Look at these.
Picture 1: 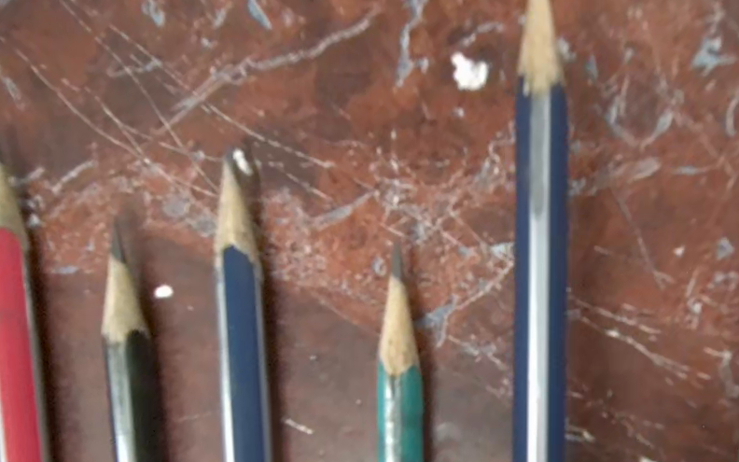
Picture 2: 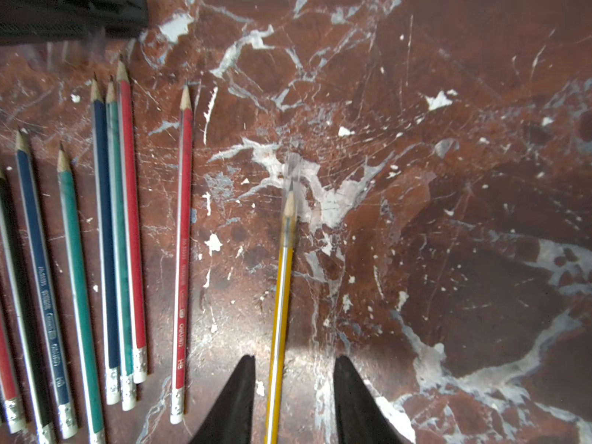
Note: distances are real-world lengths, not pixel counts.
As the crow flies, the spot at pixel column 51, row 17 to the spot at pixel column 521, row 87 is 22.3 centimeters.
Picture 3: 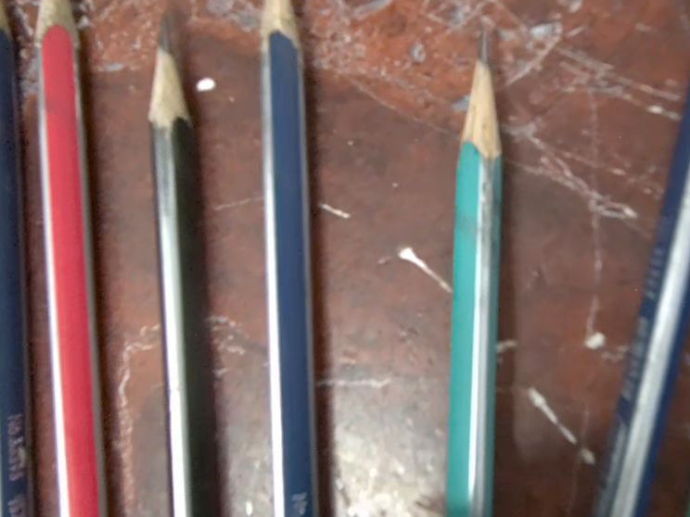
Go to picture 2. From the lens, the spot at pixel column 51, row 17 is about 10.9 centimeters away.
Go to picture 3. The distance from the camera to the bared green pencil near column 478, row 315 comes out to 9.4 centimeters.
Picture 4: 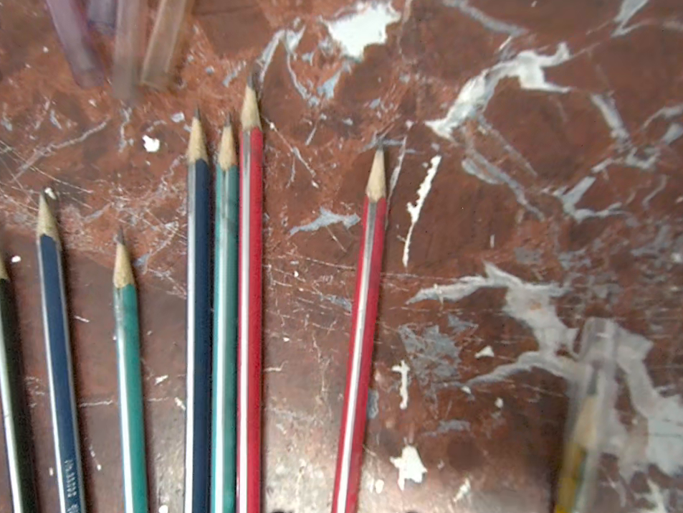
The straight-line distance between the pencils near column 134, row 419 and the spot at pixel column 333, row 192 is 9.4 centimeters.
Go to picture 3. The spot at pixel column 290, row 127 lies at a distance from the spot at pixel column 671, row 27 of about 6.3 centimeters.
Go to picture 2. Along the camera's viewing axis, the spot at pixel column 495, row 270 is 12.8 centimeters out.
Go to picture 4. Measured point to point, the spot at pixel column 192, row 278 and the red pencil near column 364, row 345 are 5.8 centimeters apart.
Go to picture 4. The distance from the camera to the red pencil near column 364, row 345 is 14.2 centimeters.
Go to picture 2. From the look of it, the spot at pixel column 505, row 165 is 12.8 centimeters from the camera.
